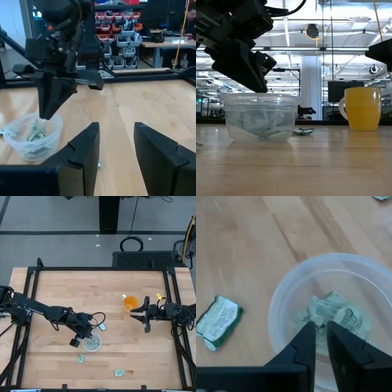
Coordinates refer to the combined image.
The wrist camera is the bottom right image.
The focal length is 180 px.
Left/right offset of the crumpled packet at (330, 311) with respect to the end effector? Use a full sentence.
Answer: The lateral move that lines the hand up with the crumpled packet at (330, 311) is 13 millimetres to the right.
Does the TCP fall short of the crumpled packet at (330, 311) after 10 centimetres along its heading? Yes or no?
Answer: no
